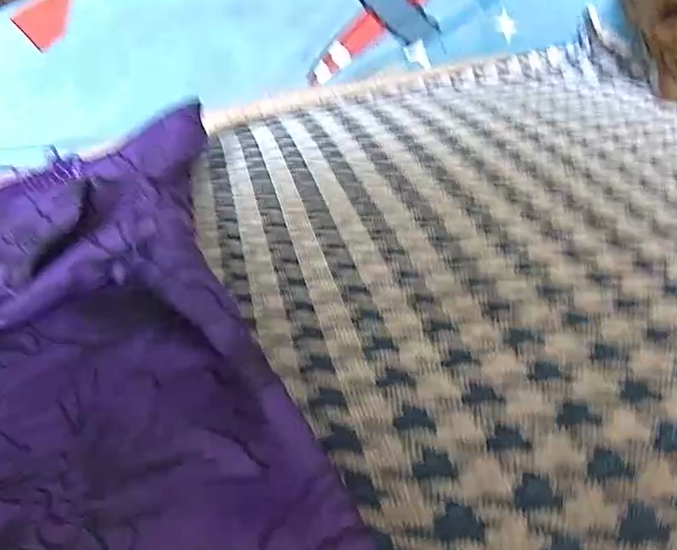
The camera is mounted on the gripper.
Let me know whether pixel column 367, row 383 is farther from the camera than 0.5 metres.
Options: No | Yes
No
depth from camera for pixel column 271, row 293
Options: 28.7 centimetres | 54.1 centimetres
28.7 centimetres
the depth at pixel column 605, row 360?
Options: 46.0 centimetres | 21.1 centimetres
21.1 centimetres
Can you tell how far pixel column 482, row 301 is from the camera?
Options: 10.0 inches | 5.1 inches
10.0 inches
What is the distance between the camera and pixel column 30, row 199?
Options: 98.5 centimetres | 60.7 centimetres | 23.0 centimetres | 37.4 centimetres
37.4 centimetres
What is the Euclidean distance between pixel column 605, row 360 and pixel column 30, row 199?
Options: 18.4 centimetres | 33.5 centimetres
33.5 centimetres
